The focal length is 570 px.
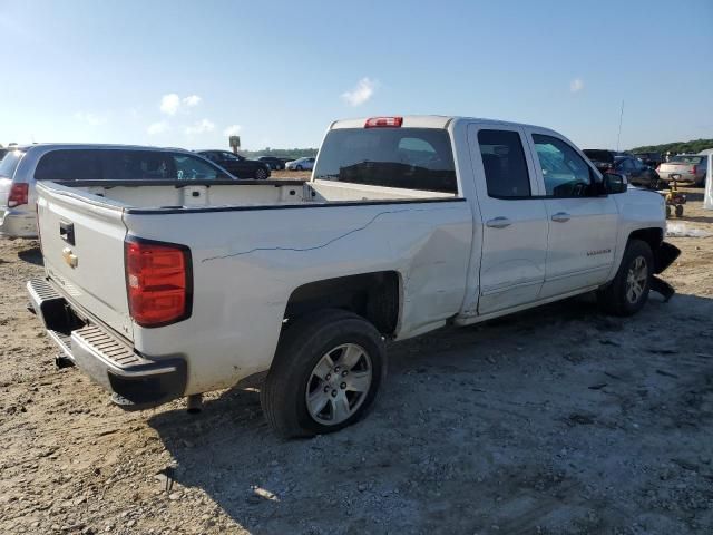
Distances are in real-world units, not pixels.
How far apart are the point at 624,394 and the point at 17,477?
3947mm

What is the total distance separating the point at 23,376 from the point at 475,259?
11.4 feet

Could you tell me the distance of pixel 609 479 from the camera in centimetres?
310

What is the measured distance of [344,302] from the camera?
3779mm

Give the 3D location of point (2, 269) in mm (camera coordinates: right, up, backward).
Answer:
(-4896, -23, -7926)

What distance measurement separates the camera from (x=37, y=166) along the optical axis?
27.1 feet

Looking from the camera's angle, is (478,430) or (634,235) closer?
(478,430)

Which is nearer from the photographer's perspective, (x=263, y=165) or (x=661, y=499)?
(x=661, y=499)

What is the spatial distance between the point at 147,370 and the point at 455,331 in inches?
136

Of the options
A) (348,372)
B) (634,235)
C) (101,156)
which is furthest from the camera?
(101,156)

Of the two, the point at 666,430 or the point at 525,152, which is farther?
the point at 525,152

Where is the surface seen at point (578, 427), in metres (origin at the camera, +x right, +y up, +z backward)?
(1.43, -1.03, -3.68)

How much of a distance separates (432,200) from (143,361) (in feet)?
6.79

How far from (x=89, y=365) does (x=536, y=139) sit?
3.81m

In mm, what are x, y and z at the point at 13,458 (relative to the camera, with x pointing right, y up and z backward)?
(-1936, -1080, -3236)

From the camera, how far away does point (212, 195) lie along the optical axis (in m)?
4.93

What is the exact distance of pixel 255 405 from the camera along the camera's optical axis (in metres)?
3.91

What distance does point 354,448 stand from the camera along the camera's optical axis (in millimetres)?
3371

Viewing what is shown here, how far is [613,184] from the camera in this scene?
5320 millimetres

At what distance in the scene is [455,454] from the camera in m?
3.33

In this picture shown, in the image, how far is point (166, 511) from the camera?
9.19 ft

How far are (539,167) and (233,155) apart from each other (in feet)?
98.3

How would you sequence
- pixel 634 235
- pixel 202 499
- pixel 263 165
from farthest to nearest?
pixel 263 165, pixel 634 235, pixel 202 499
